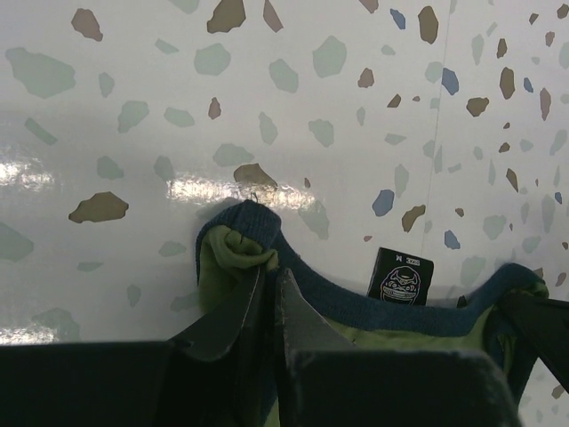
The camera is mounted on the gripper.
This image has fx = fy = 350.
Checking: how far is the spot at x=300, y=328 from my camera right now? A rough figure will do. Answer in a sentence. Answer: From the viewpoint of this photo, the spot at x=300, y=328 is 8 centimetres away.
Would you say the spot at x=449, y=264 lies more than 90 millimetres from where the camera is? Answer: yes
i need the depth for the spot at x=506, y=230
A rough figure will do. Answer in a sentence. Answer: Seen from the camera, the spot at x=506, y=230 lies at a depth of 23 centimetres.
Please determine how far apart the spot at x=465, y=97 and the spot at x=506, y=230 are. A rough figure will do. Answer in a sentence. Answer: As the crow flies, the spot at x=465, y=97 to the spot at x=506, y=230 is 9 centimetres.
